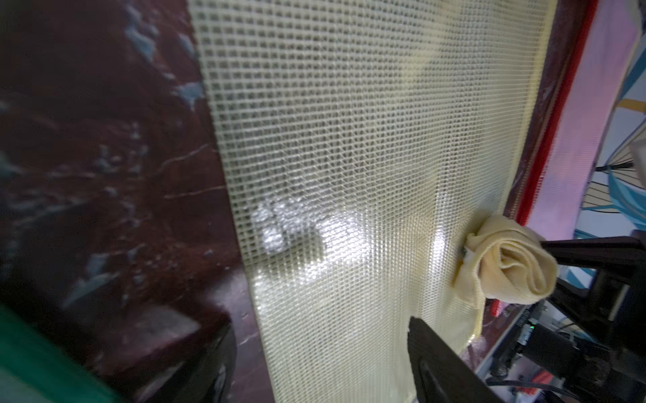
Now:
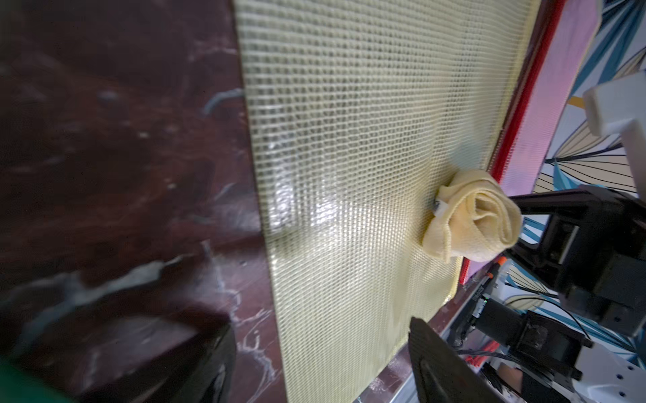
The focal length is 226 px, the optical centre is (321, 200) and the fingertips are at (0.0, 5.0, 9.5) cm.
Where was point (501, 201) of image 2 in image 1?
[529, 251]
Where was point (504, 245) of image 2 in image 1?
[537, 296]
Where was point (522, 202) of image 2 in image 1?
[563, 252]
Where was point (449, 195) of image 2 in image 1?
[475, 244]
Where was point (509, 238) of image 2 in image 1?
[542, 288]
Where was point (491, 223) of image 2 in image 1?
[519, 272]
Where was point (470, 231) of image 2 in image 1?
[500, 279]
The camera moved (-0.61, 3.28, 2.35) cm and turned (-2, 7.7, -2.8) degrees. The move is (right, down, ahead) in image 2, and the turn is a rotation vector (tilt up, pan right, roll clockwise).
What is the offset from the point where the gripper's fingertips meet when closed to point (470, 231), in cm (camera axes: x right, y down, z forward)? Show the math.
Same point in image 1: (500, 279)
Lens distortion: small, but non-square pixels can throw off triangulation
Depth by eye ≈ 16.6 cm
Right of the camera = (x − centre x) × depth / focal length = (470 − 321) × 16.6 / 226 = 10.9 cm
Down from the camera = (y − centre y) × depth / focal length = (231 − 200) × 16.6 / 226 = 2.3 cm
From the fingertips = (right, down, depth) − fingertips = (10.9, 2.3, 16.6) − (0.0, 5.0, 9.5) = (10.9, -2.7, 7.1) cm
If I closed now, would that point be between the fingertips? no
